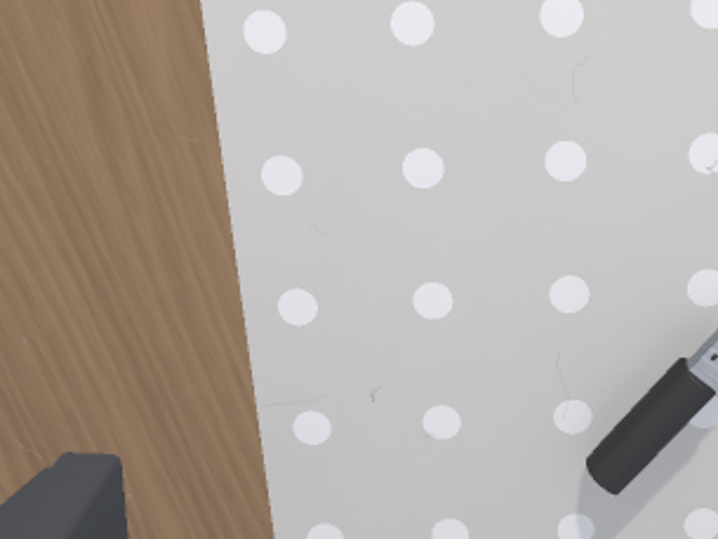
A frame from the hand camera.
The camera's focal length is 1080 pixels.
- Give the depth of the plug located at (665, 410) relative to the camera. (in inches)
- Around 9.6 inches
- Need to know if the point at (693, 20) is further from the camera than the point at (238, 530). Yes or no?
- No
- Out of the point at (340, 509) and the point at (366, 100), which one is the farther away?
- The point at (340, 509)
